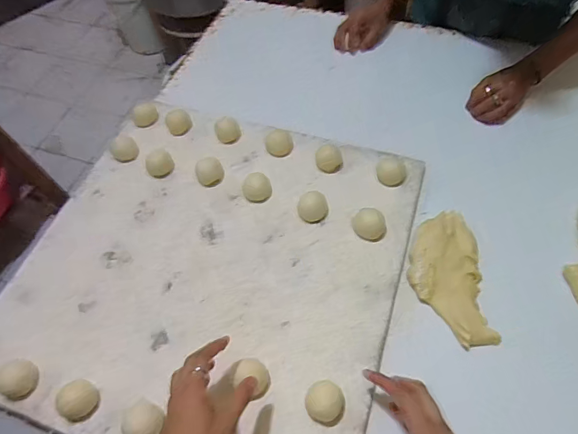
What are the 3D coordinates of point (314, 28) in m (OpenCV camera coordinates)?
(0.061, -0.444, 0.946)

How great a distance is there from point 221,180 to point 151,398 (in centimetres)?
36.8

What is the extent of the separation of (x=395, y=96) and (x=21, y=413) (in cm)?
83.7

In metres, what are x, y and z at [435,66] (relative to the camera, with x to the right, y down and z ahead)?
(0.313, -0.320, 0.856)

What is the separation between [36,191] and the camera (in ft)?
5.323

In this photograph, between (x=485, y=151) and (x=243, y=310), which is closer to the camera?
(x=243, y=310)

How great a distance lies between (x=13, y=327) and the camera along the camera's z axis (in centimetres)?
59.8

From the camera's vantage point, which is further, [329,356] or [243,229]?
[243,229]

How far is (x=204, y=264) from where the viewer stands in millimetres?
640

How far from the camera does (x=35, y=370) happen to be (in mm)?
559

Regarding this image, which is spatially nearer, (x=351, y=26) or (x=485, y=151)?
(x=485, y=151)

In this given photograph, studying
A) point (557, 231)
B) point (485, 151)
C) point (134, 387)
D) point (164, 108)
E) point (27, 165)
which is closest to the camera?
point (134, 387)

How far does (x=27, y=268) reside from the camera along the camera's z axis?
2.175ft

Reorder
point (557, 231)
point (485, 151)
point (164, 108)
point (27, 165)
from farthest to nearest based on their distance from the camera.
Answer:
1. point (27, 165)
2. point (164, 108)
3. point (485, 151)
4. point (557, 231)

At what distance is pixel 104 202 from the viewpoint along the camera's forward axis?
712 millimetres

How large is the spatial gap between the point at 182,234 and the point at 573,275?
619mm

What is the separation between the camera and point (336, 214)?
667 mm

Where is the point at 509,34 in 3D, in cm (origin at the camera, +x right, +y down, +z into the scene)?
(44.7, -37.1, 81.6)

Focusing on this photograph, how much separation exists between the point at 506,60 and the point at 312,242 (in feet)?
1.872

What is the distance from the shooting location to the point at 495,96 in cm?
74.9

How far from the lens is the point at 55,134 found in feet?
7.195

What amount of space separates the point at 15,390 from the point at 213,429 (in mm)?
322

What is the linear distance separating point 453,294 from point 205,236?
1.301ft
